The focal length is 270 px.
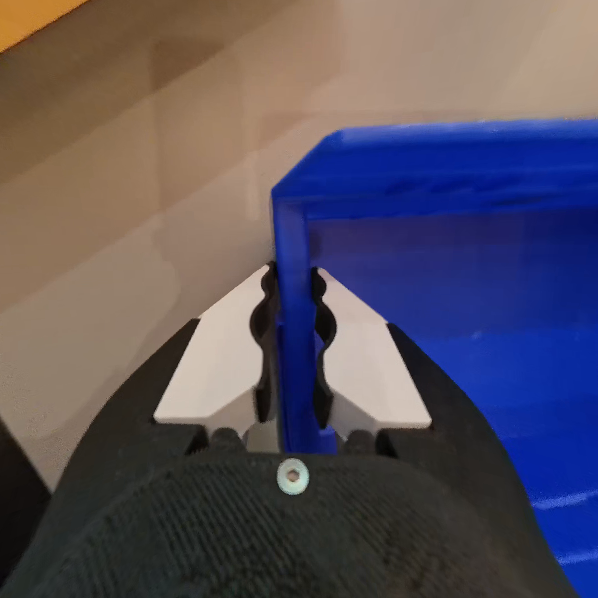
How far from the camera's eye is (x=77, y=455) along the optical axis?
57 millimetres

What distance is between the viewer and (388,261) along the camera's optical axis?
180mm

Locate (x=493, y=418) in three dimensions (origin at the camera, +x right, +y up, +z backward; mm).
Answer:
(153, -93, -216)

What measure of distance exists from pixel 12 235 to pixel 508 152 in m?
0.241

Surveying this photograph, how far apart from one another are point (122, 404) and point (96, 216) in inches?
5.41

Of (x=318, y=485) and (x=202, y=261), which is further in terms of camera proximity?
(x=202, y=261)

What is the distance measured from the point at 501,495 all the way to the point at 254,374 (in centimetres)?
5.8

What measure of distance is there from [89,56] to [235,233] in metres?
0.118

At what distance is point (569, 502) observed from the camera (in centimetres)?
17.1

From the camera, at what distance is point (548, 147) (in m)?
0.086

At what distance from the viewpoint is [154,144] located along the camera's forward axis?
15.1 cm

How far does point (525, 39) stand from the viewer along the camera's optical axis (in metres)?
0.169

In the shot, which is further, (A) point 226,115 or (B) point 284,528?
(A) point 226,115

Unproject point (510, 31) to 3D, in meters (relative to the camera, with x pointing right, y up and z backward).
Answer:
(0.134, 0.170, -0.167)

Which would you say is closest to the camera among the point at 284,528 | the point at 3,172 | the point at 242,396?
the point at 284,528

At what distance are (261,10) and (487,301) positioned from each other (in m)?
0.232

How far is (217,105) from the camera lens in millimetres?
151

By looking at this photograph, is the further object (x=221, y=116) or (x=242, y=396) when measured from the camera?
(x=221, y=116)

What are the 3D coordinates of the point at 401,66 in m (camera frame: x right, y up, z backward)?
(0.063, 0.144, -0.162)

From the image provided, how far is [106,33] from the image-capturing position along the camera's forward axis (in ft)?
0.447

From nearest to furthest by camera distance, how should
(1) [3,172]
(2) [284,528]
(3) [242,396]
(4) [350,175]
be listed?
(2) [284,528]
(3) [242,396]
(4) [350,175]
(1) [3,172]

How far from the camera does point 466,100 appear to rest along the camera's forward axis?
172 millimetres

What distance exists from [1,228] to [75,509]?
179 millimetres
